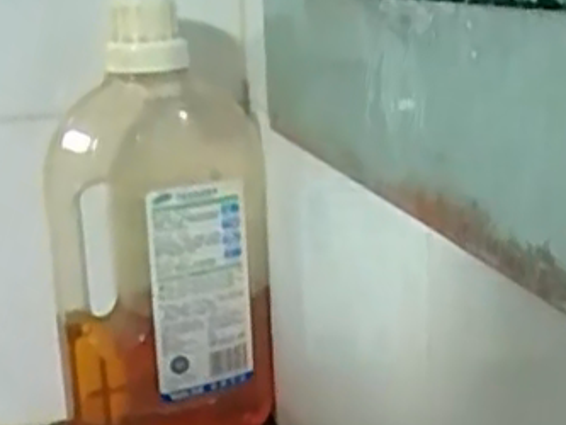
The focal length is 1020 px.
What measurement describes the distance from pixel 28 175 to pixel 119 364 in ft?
0.378

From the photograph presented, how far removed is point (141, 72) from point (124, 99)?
0.026m

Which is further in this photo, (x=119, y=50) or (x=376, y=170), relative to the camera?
(x=119, y=50)

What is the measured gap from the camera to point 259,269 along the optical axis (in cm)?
58.0

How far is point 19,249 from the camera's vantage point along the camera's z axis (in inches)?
22.85

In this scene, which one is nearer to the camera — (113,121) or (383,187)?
(383,187)

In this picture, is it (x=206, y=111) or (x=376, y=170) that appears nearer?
(x=376, y=170)

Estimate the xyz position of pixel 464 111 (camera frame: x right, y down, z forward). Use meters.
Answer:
(0.054, -0.030, 0.301)

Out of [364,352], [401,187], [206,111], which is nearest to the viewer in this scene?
[401,187]

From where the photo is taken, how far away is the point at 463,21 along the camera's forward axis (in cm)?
28.4

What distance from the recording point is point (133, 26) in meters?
0.520

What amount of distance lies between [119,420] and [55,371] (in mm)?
50

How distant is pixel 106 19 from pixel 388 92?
0.776 ft

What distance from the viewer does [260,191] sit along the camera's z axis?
0.581m

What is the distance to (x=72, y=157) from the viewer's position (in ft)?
1.805

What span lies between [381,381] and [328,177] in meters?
0.107

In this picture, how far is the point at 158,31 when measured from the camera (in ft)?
1.725

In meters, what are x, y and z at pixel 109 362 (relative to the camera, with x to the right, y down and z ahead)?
(-0.095, 0.082, 0.559)

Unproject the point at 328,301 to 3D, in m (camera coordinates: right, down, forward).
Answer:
(0.025, 0.049, 0.554)

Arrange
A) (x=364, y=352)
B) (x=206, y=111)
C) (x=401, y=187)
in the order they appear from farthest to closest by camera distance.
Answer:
(x=206, y=111), (x=364, y=352), (x=401, y=187)

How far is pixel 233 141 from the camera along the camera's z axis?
59.0cm

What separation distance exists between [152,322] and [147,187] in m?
0.075

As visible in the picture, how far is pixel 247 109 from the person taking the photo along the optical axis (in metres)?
0.578
